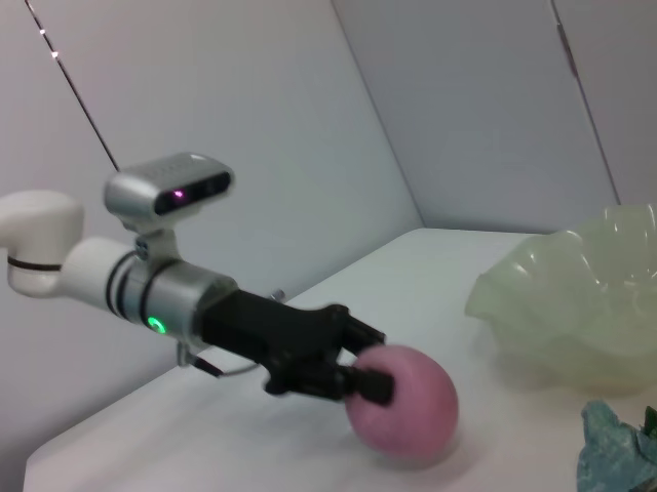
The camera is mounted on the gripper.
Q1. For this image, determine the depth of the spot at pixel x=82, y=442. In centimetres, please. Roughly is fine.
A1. I'd estimate 70 centimetres.

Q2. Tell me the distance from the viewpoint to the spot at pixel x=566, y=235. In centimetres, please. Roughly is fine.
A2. Approximately 53 centimetres.

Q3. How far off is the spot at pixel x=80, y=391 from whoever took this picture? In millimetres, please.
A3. Around 787 millimetres.

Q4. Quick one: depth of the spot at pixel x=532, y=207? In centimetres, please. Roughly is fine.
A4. I'd say 71 centimetres.

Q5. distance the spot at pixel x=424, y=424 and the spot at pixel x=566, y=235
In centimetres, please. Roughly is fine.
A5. Straight line: 24 centimetres.

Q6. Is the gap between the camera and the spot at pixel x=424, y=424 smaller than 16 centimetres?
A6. nope

